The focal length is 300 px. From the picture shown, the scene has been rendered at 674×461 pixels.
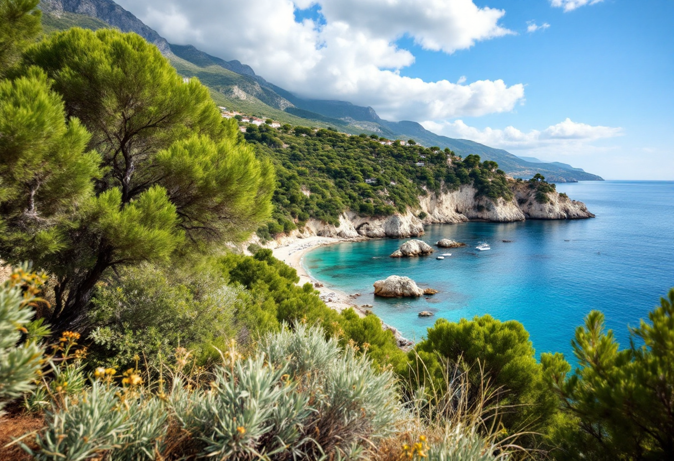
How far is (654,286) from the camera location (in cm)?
2359

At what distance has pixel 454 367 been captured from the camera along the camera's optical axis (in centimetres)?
615

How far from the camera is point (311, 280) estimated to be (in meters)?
25.1

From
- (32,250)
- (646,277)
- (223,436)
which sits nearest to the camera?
(223,436)

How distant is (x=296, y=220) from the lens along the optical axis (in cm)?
3959

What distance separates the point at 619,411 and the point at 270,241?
32.9 metres

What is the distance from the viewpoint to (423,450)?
1979 mm

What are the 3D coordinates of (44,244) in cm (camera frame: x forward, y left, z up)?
(384, 377, -17)

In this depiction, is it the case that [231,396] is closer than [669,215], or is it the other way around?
[231,396]

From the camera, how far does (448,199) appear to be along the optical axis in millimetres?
57656

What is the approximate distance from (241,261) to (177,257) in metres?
6.53

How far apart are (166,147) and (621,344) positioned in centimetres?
2223

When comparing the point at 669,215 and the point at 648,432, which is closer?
the point at 648,432

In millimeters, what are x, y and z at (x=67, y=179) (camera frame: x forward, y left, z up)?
(3727, 3368, 633)

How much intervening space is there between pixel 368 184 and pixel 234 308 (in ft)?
148

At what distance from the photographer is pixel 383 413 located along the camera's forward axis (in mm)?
2283

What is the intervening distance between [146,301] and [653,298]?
30385 millimetres

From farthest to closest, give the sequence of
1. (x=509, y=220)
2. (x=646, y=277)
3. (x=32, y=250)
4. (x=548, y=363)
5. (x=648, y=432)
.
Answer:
(x=509, y=220) > (x=646, y=277) > (x=548, y=363) > (x=32, y=250) > (x=648, y=432)

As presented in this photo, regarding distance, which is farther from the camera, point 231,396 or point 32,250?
point 32,250

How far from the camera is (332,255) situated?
1345 inches

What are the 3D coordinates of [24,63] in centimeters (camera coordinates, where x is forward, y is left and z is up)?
(436, 457, 243)

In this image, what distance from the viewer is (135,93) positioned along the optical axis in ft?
15.2

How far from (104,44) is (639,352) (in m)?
7.17
